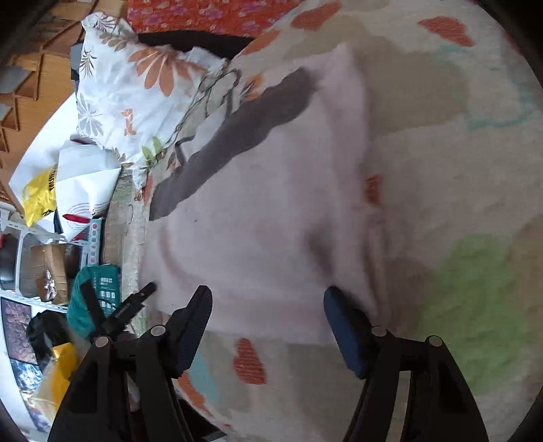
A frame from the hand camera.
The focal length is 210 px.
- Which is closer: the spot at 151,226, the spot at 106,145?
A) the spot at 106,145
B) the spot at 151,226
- B) the spot at 151,226
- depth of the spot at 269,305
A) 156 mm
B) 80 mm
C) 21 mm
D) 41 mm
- A) 156 mm
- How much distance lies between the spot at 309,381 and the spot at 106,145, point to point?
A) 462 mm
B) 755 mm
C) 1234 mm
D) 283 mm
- B) 755 mm
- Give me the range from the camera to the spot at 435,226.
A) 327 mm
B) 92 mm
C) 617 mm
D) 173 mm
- B) 92 mm
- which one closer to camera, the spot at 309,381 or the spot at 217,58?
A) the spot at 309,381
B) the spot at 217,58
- A) the spot at 309,381
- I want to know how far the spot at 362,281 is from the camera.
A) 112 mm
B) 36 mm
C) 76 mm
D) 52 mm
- A) 112 mm
